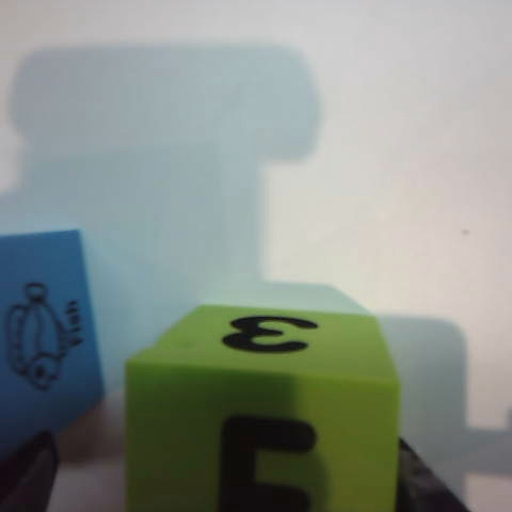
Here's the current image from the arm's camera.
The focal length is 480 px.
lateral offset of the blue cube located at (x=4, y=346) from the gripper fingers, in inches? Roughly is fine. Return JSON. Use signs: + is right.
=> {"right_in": -2}
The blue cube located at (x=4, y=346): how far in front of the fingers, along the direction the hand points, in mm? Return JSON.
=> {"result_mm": 15}
